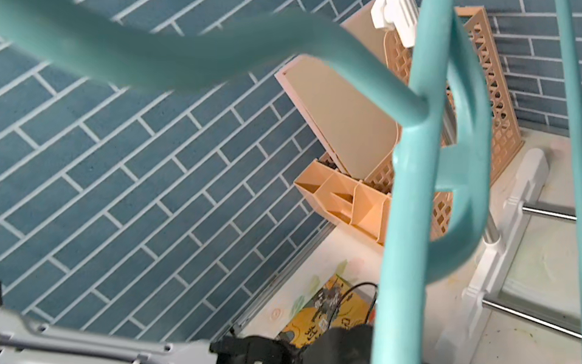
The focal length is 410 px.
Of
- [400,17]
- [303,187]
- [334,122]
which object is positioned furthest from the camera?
[303,187]

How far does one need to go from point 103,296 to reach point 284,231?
0.324 meters

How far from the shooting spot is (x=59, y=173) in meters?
0.682

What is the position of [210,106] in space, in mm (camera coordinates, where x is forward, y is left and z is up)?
(753, 132, 125)

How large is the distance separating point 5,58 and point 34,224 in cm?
21.9

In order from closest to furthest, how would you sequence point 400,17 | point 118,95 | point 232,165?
point 400,17 < point 118,95 < point 232,165

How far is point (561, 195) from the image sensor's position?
23.80 inches

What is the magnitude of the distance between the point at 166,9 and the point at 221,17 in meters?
0.086

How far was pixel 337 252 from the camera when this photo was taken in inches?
31.24

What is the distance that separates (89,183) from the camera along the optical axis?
705 mm

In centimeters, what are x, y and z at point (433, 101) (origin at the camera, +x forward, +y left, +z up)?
(7.6, -2.8, 1.5)

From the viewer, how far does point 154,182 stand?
0.747 metres

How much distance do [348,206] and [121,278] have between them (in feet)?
1.298

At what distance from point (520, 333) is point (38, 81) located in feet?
2.383

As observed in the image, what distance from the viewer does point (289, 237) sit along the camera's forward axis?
905mm

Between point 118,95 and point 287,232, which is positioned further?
point 287,232

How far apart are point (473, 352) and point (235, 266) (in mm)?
482

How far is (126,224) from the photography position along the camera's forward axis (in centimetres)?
74.8

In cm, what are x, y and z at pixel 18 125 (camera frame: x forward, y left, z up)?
(64.3, 35.8, 7.6)

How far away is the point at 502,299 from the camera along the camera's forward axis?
0.559 metres

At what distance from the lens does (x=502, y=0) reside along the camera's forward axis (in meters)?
0.617

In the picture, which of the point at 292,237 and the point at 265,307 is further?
the point at 292,237

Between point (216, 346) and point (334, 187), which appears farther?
point (334, 187)
